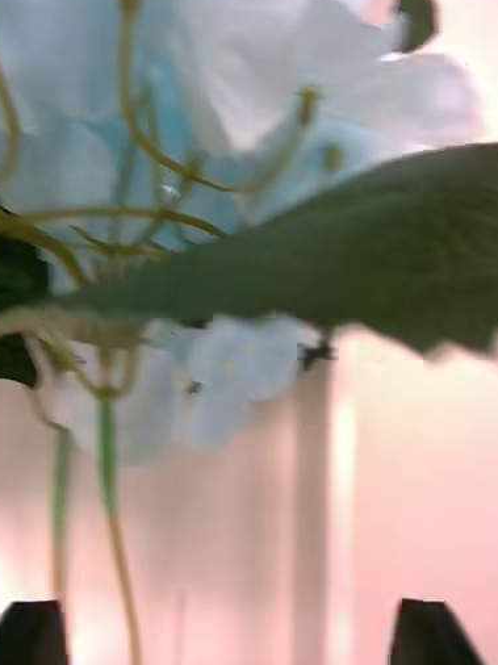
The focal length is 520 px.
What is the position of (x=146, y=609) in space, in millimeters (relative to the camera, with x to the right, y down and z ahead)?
(-44, 119, 213)

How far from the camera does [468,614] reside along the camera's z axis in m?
0.275

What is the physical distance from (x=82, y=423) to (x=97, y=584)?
0.068m

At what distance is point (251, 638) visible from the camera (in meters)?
0.226

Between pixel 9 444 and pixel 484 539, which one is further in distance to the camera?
pixel 484 539

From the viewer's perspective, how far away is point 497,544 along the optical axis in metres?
0.287

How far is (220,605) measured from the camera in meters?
0.224

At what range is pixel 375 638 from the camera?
0.255 metres

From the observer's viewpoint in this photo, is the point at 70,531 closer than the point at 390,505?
Yes

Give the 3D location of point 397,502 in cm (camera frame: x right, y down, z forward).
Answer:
(7.9, 9.0, 27.1)

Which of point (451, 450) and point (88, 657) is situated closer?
point (88, 657)

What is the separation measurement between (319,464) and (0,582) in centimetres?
15.3

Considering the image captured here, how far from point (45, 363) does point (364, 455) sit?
165mm

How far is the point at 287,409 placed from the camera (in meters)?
0.255

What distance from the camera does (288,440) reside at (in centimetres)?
25.0

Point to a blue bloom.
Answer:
[246, 99]

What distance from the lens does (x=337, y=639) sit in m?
0.240

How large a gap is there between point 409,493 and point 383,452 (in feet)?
0.089

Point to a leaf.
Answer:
(351,256)
